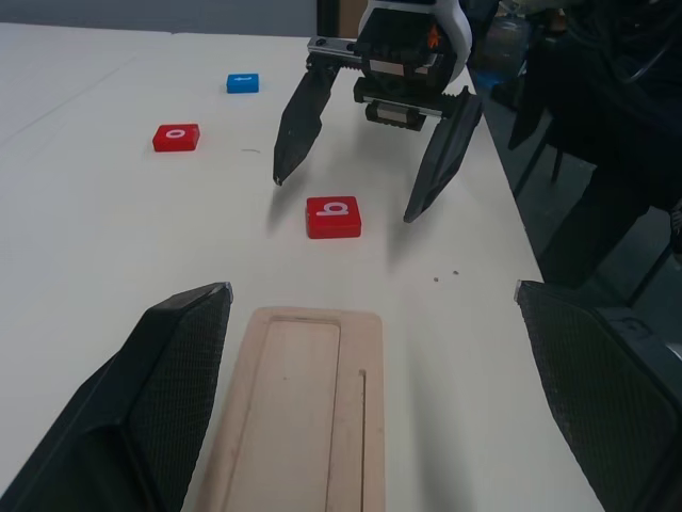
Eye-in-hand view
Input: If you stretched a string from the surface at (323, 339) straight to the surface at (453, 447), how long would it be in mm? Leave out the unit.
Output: 72
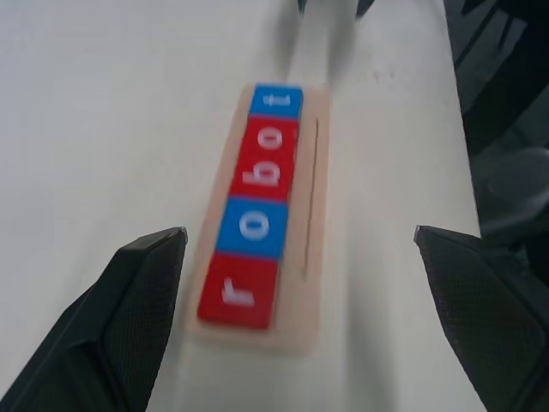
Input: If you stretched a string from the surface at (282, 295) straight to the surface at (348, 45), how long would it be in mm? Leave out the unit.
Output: 220
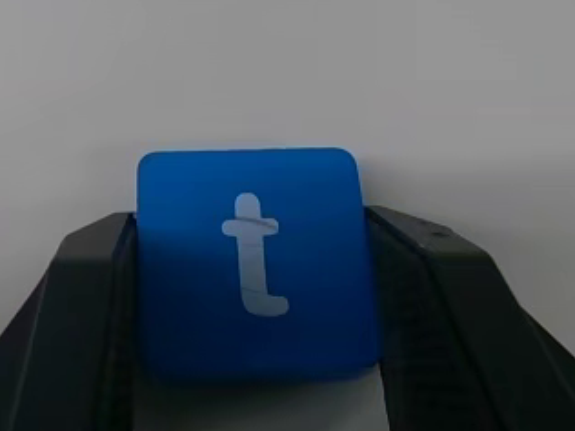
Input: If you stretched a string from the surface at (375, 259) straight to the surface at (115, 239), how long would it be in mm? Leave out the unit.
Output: 33
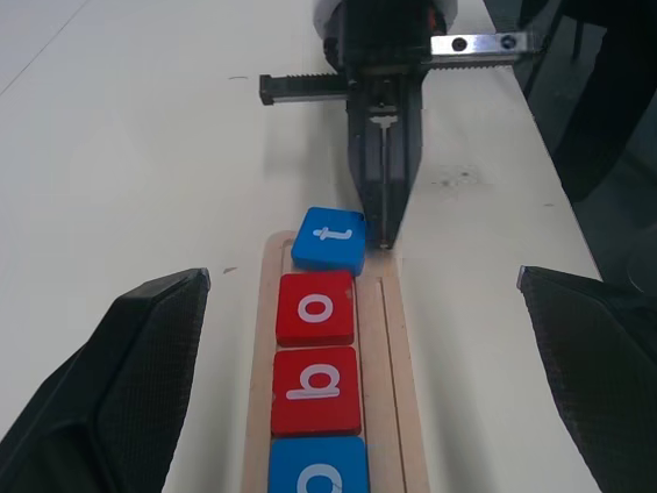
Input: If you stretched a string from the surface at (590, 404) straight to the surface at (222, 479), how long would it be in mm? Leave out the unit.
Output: 122
